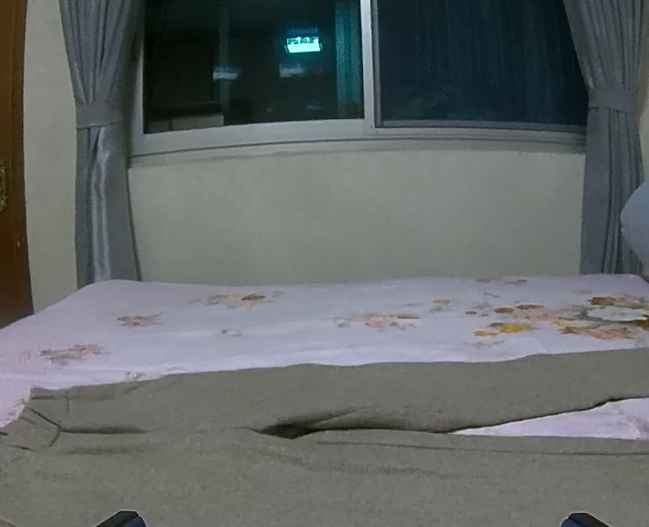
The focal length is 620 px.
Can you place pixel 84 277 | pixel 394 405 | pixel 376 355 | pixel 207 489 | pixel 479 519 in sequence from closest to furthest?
pixel 479 519
pixel 207 489
pixel 394 405
pixel 376 355
pixel 84 277

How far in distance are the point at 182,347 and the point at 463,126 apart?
1.47 meters

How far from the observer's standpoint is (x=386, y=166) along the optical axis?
2045 millimetres

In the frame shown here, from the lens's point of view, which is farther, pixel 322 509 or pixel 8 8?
pixel 8 8

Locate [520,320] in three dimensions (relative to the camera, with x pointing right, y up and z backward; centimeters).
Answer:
(32.8, -9.1, -100.7)

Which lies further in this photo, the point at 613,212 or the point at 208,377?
the point at 613,212

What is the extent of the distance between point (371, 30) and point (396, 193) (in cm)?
59.4

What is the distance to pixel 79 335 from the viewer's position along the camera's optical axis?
1035mm

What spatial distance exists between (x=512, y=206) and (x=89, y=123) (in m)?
1.42

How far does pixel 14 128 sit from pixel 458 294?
1.68m

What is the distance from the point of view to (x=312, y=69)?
6.875 feet

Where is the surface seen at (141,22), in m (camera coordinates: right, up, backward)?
(-0.647, 0.874, -2.036)

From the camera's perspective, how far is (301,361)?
31.69 inches

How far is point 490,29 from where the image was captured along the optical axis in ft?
6.76

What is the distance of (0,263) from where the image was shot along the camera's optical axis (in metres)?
2.07

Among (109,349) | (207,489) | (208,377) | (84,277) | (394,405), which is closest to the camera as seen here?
(207,489)

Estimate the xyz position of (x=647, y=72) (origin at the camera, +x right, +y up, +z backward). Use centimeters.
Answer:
(114.8, 74.4, -197.8)

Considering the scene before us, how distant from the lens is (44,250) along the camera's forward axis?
6.745 feet

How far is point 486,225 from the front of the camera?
2.03m

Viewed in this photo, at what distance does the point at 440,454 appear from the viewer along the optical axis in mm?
469

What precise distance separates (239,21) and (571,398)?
188.6cm

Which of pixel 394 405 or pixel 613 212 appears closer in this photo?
pixel 394 405

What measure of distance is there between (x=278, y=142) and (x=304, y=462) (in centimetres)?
173.6
